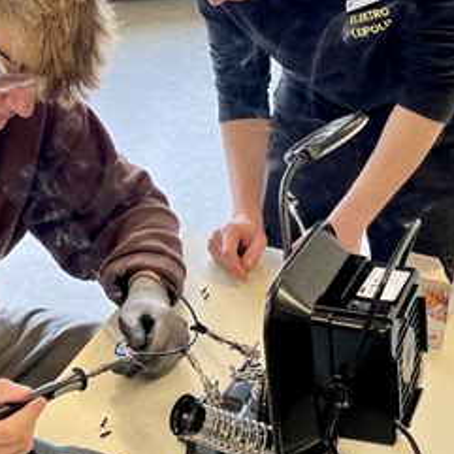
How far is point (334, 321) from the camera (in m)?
0.874
